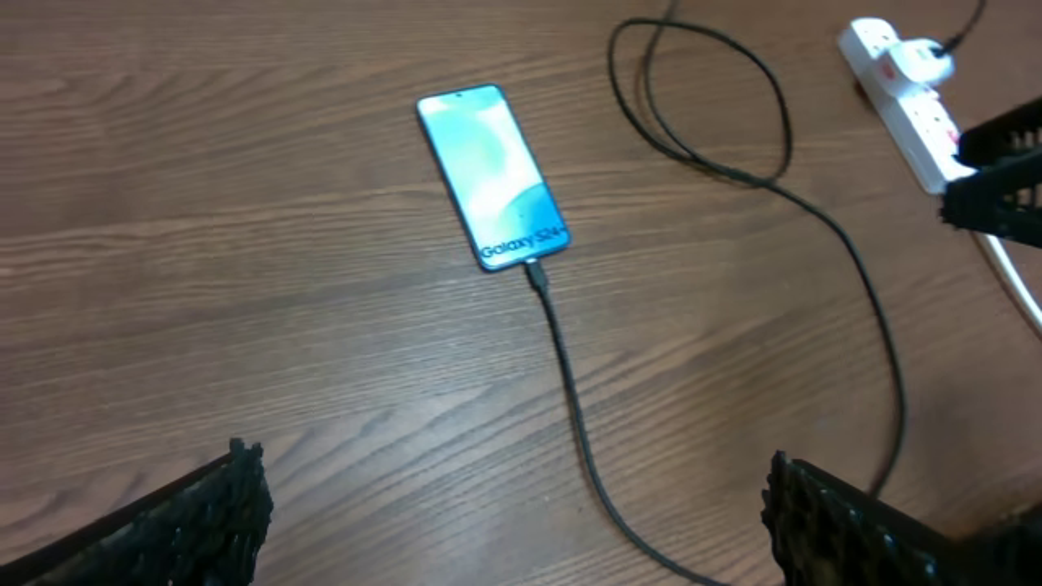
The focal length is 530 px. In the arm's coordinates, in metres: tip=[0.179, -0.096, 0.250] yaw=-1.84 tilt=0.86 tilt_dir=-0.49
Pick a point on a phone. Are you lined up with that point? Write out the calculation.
Phone: at (508, 210)
Going straight down, the gripper lands at: (418, 495)
Gap right in the picture ~ 0.052 m
Gap up in the picture ~ 0.206 m
Picture right, in the arm's axes = (cos(yaw), sin(yaw)) = (cos(-1.84), sin(-1.84)) = (-0.266, -0.964)
Picture up, in the arm's axes = (-sin(yaw), cos(yaw)) = (0.964, -0.266)
Move = gap right * picture right + gap up * picture up = 0.052 * (-0.266, -0.964) + 0.206 * (0.964, -0.266) = (0.185, -0.105) m
Goal = tip + move = (0.179, -0.096) + (0.185, -0.105) = (0.364, -0.201) m
Distance to move = sqrt(0.185**2 + (-0.105)**2) = 0.213 m
Lined up (within 0.02 m)? 0.213 >= 0.02, so no
